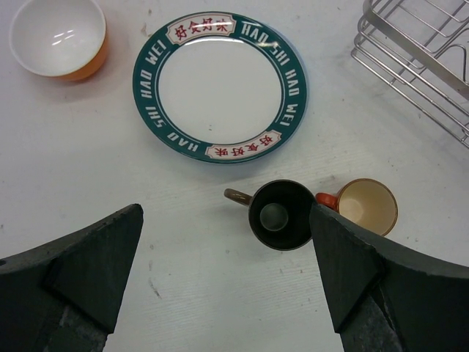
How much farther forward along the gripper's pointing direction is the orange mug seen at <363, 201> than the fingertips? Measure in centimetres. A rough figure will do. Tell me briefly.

Still 12 centimetres.

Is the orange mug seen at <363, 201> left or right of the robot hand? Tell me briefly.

I'm going with right.

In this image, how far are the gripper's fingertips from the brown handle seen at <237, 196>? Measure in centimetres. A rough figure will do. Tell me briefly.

My estimate: 14 centimetres.

